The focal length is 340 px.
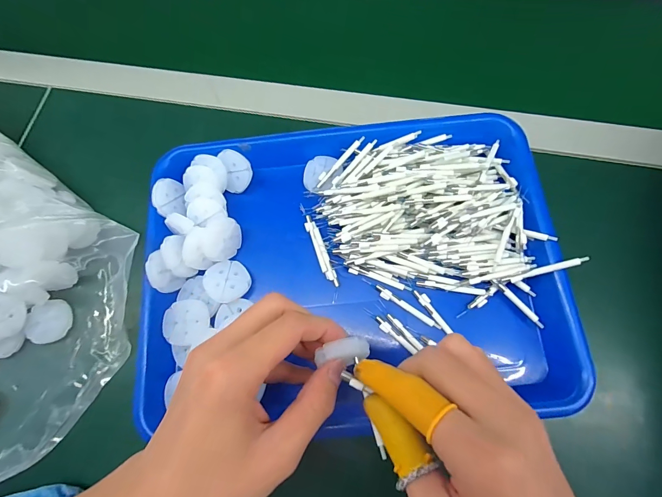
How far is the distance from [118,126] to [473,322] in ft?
1.464

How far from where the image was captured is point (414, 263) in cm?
27.6

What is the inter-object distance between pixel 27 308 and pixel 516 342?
41.0 centimetres

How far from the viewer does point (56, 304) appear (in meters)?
0.295

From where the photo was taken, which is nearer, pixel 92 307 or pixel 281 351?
pixel 281 351

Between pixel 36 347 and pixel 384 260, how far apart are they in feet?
1.008

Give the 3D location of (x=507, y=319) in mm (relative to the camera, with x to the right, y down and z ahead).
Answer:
(141, 57, 271)

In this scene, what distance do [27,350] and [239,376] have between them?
252mm

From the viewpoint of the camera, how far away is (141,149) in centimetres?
43.6

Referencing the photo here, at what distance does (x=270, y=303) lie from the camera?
203 millimetres

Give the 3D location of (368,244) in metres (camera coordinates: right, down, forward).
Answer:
(0.030, -0.003, 0.271)

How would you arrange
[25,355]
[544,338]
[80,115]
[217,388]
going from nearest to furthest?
[217,388] → [544,338] → [25,355] → [80,115]

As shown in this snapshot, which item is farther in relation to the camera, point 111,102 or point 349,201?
point 111,102

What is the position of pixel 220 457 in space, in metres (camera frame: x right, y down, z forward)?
(-0.053, 0.101, 0.164)

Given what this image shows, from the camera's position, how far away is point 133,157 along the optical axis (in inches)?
17.05

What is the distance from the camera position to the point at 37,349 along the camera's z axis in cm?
29.3

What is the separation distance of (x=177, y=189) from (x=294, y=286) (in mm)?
134

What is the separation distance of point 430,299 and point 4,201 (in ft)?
1.202

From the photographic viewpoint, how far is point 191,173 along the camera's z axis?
302mm

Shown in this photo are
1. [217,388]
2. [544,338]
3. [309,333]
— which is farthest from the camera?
[544,338]

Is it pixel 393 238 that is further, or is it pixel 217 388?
pixel 393 238

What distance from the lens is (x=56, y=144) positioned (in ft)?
1.228

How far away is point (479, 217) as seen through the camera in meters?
0.270
